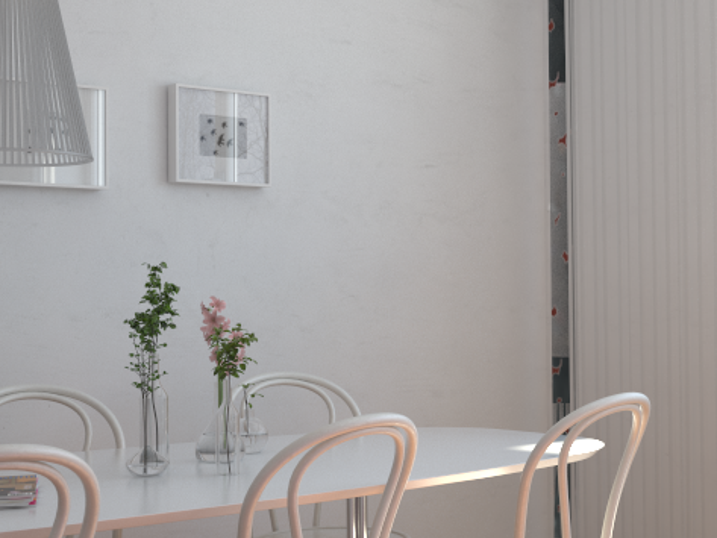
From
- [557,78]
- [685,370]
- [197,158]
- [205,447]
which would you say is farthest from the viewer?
[557,78]

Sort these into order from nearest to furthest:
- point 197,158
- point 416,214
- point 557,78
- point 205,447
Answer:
1. point 205,447
2. point 197,158
3. point 416,214
4. point 557,78

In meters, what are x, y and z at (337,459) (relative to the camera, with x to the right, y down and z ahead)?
(-0.04, 0.40, 2.84)

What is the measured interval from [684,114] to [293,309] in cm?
134

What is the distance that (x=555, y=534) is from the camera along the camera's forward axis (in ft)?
15.2

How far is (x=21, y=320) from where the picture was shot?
3544mm

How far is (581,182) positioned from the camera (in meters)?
4.44

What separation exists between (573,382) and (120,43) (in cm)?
184

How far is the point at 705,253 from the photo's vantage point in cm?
403

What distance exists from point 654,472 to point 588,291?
64cm

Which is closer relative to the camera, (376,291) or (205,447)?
(205,447)

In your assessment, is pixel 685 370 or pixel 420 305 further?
pixel 420 305

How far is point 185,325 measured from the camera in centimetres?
383

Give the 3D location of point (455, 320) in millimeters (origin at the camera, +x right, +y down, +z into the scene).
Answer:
(322, 171, 4434)

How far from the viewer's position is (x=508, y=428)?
15.0 feet

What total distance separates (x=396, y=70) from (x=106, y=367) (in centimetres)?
135

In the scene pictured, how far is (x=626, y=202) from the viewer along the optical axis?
4275 millimetres

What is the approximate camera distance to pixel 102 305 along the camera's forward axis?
3680 mm

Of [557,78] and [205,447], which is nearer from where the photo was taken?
[205,447]

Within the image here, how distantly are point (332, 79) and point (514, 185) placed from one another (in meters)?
0.82

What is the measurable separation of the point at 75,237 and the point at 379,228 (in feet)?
3.35

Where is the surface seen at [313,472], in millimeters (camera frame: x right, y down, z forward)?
(-88, 399, 2653)

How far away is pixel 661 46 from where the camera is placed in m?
4.19
